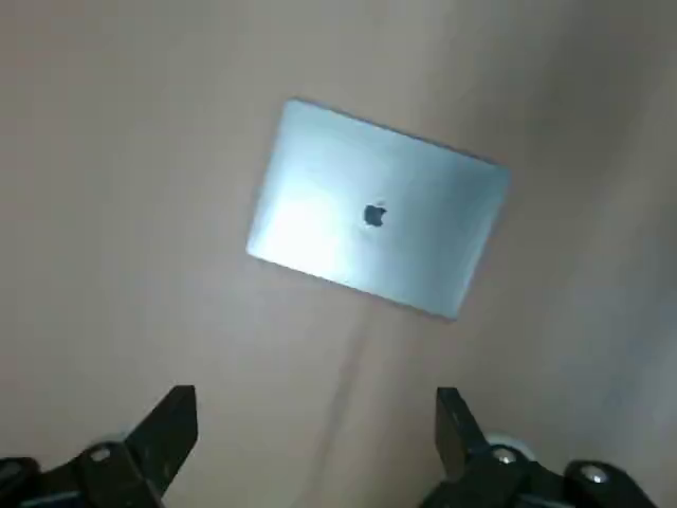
In the gripper's own frame, what is the left/right and up/down move toward the laptop located at x=378, y=220? Measure in inches. right: 2.0, up: 2.1
Would moving the gripper 7 in in its pointing direction leave it still before the laptop located at x=378, y=220? Reply YES or NO. YES
